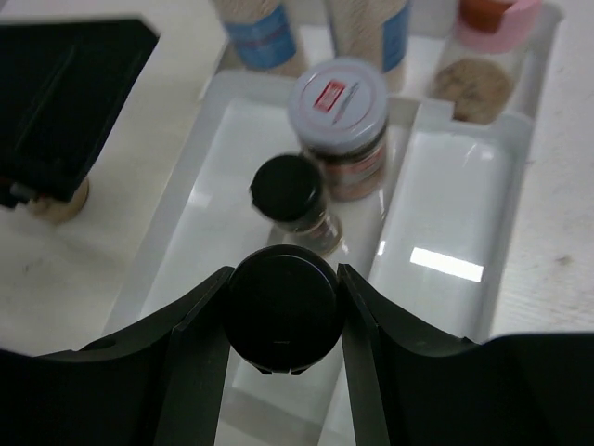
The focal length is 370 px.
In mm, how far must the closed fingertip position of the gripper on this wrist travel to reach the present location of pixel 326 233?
105

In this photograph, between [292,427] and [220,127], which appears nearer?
[292,427]

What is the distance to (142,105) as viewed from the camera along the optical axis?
389mm

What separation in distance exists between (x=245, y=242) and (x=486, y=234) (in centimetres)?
19.0

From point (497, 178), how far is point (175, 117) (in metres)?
0.305

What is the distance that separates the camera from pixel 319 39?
0.359m

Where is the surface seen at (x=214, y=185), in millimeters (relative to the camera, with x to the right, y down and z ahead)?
(-77, -37, 336)

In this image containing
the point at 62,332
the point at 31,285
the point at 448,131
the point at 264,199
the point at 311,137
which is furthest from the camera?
the point at 31,285

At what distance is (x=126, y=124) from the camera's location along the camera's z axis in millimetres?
386

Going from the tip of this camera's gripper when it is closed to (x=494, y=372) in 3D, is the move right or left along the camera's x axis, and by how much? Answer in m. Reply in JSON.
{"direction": "right", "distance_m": 0.024}

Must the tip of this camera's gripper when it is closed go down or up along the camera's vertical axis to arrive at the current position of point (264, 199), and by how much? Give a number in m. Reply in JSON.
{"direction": "up", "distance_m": 0.034}

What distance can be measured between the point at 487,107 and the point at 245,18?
191 millimetres

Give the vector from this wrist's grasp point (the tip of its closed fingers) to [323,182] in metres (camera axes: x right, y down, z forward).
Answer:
(0.019, -0.043, 0.051)

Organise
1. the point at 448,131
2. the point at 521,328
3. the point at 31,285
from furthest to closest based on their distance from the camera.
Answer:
1. the point at 31,285
2. the point at 448,131
3. the point at 521,328

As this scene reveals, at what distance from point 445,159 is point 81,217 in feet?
1.137

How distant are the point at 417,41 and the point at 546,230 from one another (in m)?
0.200

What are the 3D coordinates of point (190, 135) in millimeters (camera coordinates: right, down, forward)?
(-94, -79, 318)

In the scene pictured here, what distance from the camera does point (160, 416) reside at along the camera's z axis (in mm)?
68

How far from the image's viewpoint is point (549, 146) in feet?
0.921

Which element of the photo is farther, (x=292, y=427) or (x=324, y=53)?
(x=324, y=53)

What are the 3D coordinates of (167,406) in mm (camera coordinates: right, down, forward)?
(-26, 36, 72)

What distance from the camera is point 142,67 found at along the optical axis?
0.522 feet

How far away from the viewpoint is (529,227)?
0.267 metres

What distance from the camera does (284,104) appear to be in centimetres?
33.8

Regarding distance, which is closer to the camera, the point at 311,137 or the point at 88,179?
the point at 311,137

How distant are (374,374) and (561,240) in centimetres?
25.2

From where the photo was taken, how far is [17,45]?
0.451 ft
